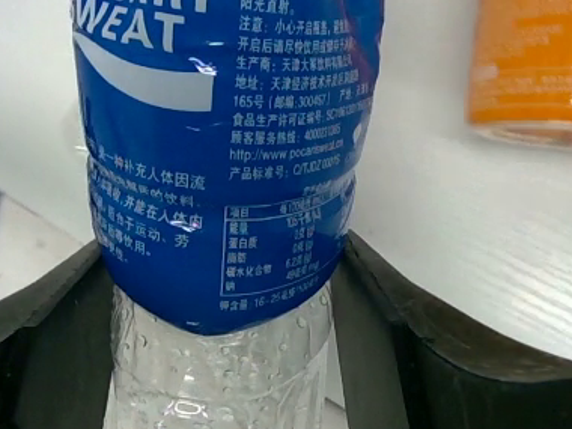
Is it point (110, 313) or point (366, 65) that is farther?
point (110, 313)

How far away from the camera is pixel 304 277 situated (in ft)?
0.381

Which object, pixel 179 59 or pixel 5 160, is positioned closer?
pixel 179 59

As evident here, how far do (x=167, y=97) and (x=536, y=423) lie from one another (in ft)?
0.220

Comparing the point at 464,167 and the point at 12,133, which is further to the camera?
the point at 12,133

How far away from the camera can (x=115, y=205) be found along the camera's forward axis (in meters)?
0.107

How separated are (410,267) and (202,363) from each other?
0.556 feet

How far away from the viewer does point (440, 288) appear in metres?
0.275

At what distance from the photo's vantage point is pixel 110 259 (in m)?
0.116

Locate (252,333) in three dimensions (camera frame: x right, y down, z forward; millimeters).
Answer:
(-7, 25, 127)

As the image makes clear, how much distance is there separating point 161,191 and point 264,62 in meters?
0.028

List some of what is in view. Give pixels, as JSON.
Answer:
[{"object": "clear blue-labelled Pocari Sweat bottle", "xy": [225, 88]}]

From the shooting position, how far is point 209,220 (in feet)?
0.331

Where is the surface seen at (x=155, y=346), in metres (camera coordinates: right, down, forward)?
(-0.028, 0.028, 0.127)

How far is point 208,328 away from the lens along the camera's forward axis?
11.1cm

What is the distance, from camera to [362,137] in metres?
0.118

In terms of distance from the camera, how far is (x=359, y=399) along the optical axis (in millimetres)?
118

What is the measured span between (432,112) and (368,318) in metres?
0.171
